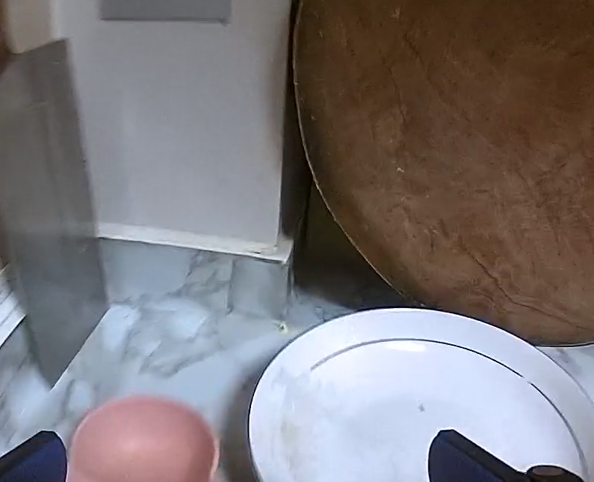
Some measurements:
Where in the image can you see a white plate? (414, 409)
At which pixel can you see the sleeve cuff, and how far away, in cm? not in view
